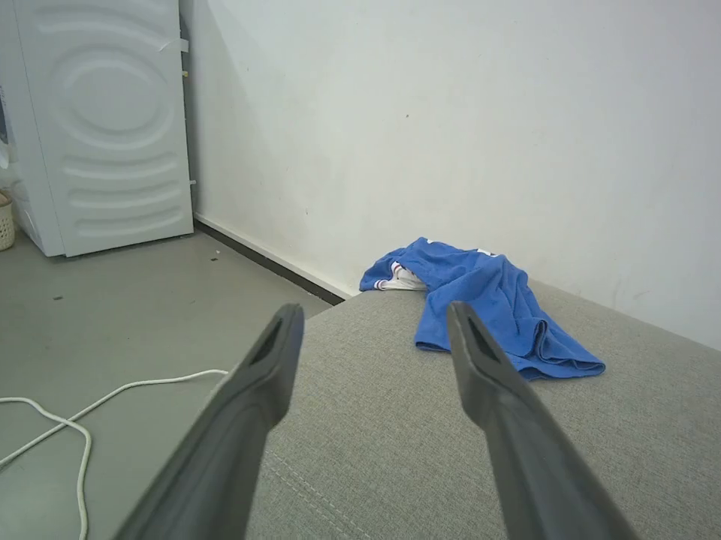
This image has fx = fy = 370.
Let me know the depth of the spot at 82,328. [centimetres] 99.6
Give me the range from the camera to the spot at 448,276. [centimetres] 46.7
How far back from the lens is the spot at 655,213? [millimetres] 570
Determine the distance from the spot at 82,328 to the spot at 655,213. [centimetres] 129.5
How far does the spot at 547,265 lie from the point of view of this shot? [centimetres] 71.2
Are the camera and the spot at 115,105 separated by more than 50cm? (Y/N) Y
